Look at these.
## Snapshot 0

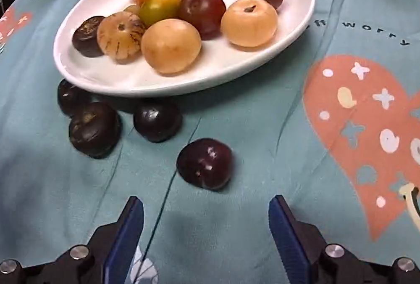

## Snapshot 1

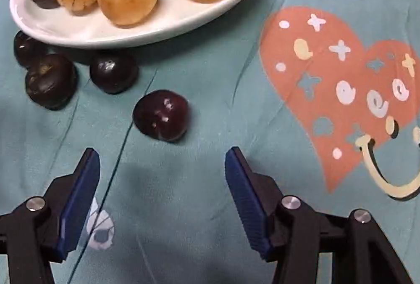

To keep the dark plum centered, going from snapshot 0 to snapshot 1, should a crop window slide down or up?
up
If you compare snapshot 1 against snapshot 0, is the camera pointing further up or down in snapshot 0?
up
